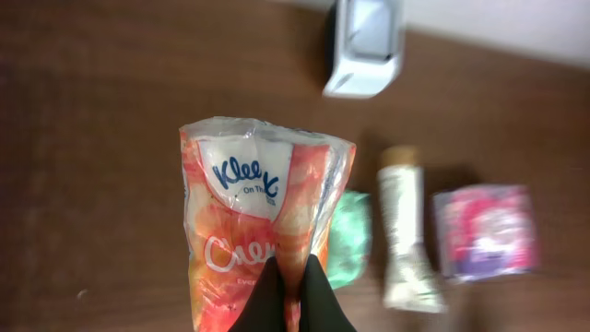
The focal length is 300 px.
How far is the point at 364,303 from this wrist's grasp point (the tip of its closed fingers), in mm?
349

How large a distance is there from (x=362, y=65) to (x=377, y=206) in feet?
0.639

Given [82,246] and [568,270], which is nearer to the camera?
[82,246]

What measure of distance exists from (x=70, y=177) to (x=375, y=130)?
392 millimetres

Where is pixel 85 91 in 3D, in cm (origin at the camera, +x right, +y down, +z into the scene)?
(-24.3, -8.6, 34.1)

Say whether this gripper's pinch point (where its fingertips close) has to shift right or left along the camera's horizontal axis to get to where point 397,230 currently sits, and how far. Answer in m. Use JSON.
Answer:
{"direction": "right", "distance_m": 0.130}

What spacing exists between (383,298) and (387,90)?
30.6 cm

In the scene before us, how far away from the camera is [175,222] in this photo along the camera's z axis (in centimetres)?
34.5

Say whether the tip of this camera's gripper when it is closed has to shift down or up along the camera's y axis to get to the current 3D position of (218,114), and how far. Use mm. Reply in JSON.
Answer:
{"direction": "up", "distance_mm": 100}

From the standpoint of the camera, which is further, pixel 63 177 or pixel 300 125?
pixel 300 125

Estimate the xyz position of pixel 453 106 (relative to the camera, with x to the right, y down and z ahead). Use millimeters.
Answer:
(266, -102, 505)

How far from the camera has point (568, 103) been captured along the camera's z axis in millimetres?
602

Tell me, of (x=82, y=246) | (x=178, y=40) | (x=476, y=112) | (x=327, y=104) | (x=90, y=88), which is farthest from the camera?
(x=476, y=112)

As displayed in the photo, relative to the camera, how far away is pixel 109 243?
12.68 inches

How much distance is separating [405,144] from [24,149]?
0.480m

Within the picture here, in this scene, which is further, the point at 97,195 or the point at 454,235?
the point at 454,235

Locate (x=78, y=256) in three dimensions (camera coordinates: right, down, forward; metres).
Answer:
(-0.229, 0.095, 0.312)

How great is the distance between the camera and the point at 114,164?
337 millimetres

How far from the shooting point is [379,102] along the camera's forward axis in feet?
1.510

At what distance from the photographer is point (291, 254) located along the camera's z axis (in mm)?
85

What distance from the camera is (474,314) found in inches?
17.58

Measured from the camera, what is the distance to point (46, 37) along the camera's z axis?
1.111 feet

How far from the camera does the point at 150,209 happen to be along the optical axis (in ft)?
1.115

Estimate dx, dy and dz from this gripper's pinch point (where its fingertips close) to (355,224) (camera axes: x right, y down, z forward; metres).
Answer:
(0.073, 0.037, 0.271)

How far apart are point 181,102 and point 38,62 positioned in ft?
0.510

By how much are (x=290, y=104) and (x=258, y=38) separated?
104mm

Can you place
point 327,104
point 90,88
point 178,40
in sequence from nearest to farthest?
point 90,88
point 178,40
point 327,104
